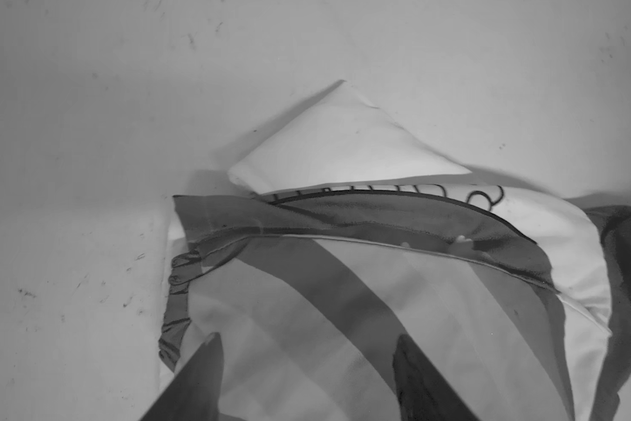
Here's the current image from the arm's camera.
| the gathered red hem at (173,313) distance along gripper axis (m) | 0.080 |
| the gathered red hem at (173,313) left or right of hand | left |
